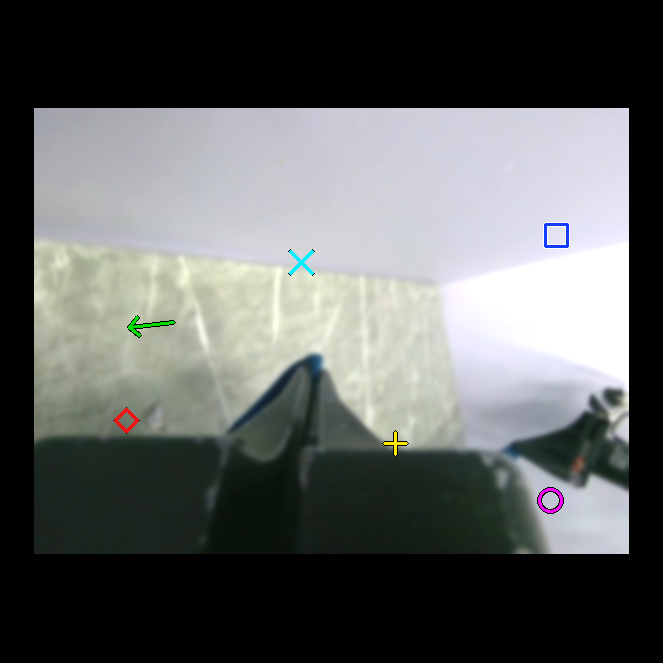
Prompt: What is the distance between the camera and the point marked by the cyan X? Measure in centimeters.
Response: about 30.6 cm

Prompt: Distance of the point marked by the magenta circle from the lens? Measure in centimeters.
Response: about 64.9 cm

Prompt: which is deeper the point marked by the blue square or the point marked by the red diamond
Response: the point marked by the blue square

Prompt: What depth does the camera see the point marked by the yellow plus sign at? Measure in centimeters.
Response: about 43.6 cm

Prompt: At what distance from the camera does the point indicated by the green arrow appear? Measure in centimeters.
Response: about 18.8 cm

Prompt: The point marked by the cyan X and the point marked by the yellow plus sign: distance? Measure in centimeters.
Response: about 25.4 cm

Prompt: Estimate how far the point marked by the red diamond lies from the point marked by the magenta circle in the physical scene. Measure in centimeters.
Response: about 73.2 cm

